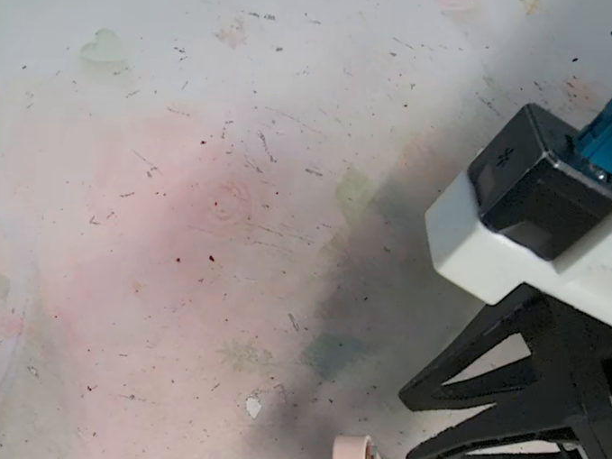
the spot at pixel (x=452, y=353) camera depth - 0.283 meters
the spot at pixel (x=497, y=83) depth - 0.557 meters
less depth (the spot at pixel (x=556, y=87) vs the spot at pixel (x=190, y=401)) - the spot at pixel (x=190, y=401)
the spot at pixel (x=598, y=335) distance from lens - 0.247 meters
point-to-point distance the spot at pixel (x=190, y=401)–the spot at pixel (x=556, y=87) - 0.390 meters
